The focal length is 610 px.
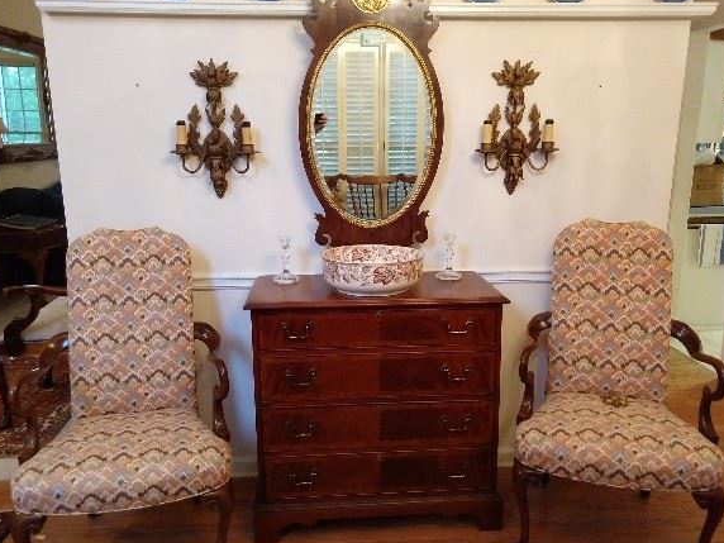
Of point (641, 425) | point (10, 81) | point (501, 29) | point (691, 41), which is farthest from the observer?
point (10, 81)

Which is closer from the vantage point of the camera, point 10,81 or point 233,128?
point 233,128

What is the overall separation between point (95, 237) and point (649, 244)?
6.90 feet

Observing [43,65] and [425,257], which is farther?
[43,65]

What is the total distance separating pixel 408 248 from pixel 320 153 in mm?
500

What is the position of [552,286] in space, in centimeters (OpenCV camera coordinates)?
(76, 6, 244)

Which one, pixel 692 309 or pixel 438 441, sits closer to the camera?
pixel 438 441

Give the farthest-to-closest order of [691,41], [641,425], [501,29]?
[691,41], [501,29], [641,425]

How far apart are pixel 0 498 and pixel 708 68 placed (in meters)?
5.00

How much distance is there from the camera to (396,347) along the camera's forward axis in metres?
2.17

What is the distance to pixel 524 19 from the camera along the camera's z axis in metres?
2.37

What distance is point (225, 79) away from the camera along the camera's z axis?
7.64 feet

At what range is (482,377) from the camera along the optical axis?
222 cm

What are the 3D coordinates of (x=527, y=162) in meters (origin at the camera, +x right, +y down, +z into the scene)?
(0.67, -0.44, 2.50)

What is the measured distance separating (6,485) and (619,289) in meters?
2.66

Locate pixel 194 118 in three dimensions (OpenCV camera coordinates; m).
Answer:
(-0.64, -0.58, 2.35)

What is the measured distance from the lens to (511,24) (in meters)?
2.37

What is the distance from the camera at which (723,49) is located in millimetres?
4404

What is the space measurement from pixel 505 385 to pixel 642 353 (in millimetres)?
599

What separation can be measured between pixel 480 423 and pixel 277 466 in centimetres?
76

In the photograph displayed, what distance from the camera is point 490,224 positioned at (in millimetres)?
2555

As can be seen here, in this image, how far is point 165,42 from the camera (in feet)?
7.57

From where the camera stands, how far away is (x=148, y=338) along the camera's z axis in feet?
7.40
